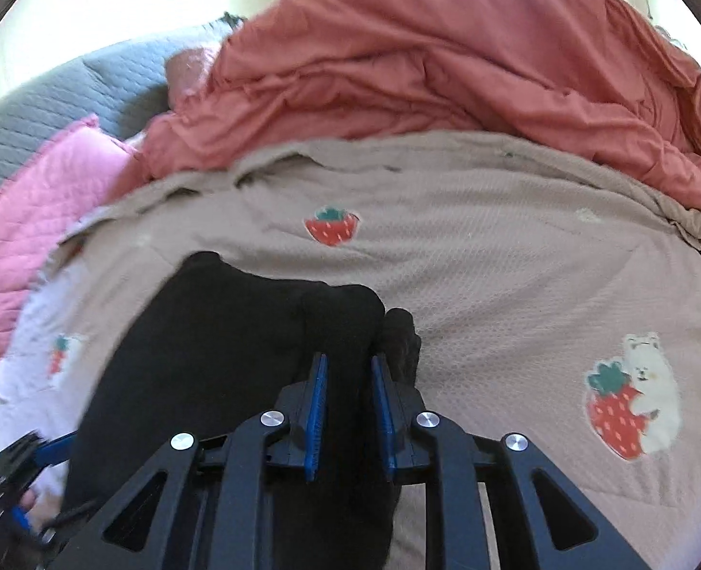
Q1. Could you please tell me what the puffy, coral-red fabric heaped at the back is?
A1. A blanket or comforter

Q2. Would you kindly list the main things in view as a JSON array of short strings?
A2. ["black cloth", "patterned bed sheet", "coral-red blanket", "pink quilted fabric", "grey-blue quilted fabric", "robot gripper"]

Q3. Depth comparison between the spot at 241,98 and the spot at 590,352: which is farther?
A3. The spot at 241,98

Q4. From the camera's point of view, is the spot at 407,417 more than 200 mm away? Answer yes or no.
A4. No

Q5. please estimate depth for the black garment at 217,339
A rough figure will do.
A5. 164 mm

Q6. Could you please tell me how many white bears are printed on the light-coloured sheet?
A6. One

